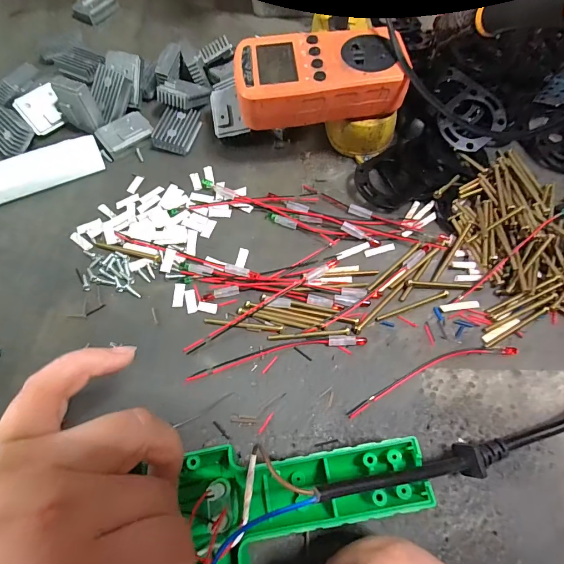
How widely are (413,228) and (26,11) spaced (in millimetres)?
531

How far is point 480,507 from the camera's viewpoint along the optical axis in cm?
19.6

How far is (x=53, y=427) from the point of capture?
13.9cm

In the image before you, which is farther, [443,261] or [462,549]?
[443,261]

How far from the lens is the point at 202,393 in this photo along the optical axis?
0.231 meters

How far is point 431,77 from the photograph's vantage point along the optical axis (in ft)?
1.041

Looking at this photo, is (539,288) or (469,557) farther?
(539,288)

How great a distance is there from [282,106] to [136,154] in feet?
0.488

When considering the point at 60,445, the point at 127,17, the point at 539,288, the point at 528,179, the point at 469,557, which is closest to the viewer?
the point at 60,445

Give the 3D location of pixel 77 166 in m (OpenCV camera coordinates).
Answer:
(-0.183, -0.103, 0.314)

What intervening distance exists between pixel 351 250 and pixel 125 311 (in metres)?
0.176

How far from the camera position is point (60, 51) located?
0.366 m

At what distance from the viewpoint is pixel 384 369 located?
23.6 cm

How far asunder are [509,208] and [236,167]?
0.744 feet

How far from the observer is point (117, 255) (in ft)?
0.901

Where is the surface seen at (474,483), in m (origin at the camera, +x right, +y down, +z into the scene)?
(0.111, 0.116, 0.203)

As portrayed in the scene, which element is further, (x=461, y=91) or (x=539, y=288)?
(x=461, y=91)

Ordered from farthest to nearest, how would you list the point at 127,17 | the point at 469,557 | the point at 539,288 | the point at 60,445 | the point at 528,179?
1. the point at 127,17
2. the point at 528,179
3. the point at 539,288
4. the point at 469,557
5. the point at 60,445

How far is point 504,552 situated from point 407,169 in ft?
0.873

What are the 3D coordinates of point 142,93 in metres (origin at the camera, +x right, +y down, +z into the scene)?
(-0.136, -0.185, 0.344)

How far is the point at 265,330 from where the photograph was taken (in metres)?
0.249

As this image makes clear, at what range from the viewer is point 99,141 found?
1.052 ft

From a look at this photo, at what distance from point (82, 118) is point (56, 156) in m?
0.042
